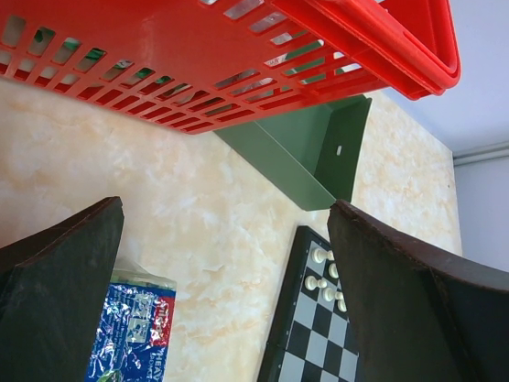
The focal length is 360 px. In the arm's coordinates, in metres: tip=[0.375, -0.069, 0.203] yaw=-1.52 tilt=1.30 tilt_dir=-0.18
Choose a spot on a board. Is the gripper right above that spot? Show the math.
Board: pixel (310, 347)
Spot straight below the gripper: (79, 247)
Error right in the image ≈ 0.264 m
Error up in the image ≈ -0.094 m
Image right, in the arm's axes = (cos(yaw), sin(yaw)) = (cos(-1.52), sin(-1.52)) = (0.051, -0.999)
Image up, in the arm's axes = (-sin(yaw), cos(yaw)) = (0.999, 0.051)
Move = error right * image right + error up * image up = 0.264 * (0.051, -0.999) + (-0.094) * (0.999, 0.051) = (-0.080, -0.269) m
Target = tip + move = (0.375, -0.069) + (-0.080, -0.269) = (0.295, -0.338) m
Distance to move = sqrt((-0.080)^2 + (-0.269)^2) = 0.281 m
Lined up (within 0.02 m)? 0.281 >= 0.02, so no
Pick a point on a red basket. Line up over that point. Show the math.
Red basket: pixel (204, 70)
Spot straight below the gripper: (79, 247)
Error right in the image ≈ 0.020 m
Error up in the image ≈ 0.098 m
Image right, in the arm's axes = (cos(yaw), sin(yaw)) = (cos(-1.52), sin(-1.52)) = (0.051, -0.999)
Image up, in the arm's axes = (-sin(yaw), cos(yaw)) = (0.999, 0.051)
Move = error right * image right + error up * image up = 0.020 * (0.051, -0.999) + 0.098 * (0.999, 0.051) = (0.099, -0.015) m
Target = tip + move = (0.375, -0.069) + (0.099, -0.015) = (0.474, -0.084) m
Distance to move = sqrt(0.099^2 + (-0.015)^2) = 0.100 m
Lined up before the move (within 0.02 m)? 0.100 >= 0.02, so no
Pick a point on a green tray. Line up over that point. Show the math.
Green tray: pixel (306, 148)
Spot straight below the gripper: (79, 247)
Error right in the image ≈ 0.285 m
Error up in the image ≈ 0.153 m
Image right, in the arm's axes = (cos(yaw), sin(yaw)) = (cos(-1.52), sin(-1.52)) = (0.051, -0.999)
Image up, in the arm's axes = (-sin(yaw), cos(yaw)) = (0.999, 0.051)
Move = error right * image right + error up * image up = 0.285 * (0.051, -0.999) + 0.153 * (0.999, 0.051) = (0.167, -0.277) m
Target = tip + move = (0.375, -0.069) + (0.167, -0.277) = (0.542, -0.346) m
Distance to move = sqrt(0.167^2 + (-0.277)^2) = 0.323 m
Lined up before the move (within 0.02 m)? 0.323 >= 0.02, so no
